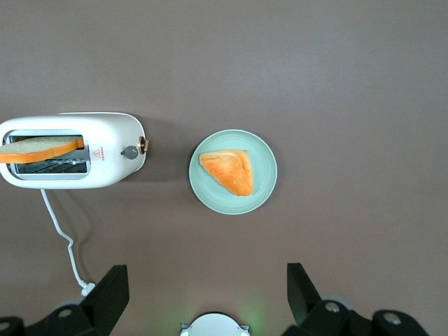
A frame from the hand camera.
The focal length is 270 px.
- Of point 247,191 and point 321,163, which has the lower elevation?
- It's point 321,163.
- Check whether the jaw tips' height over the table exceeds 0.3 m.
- yes
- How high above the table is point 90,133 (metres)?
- It's 0.160 m up.
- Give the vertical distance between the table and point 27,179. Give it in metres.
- Its height is 0.159 m.
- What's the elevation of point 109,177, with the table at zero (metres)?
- It's 0.158 m up.
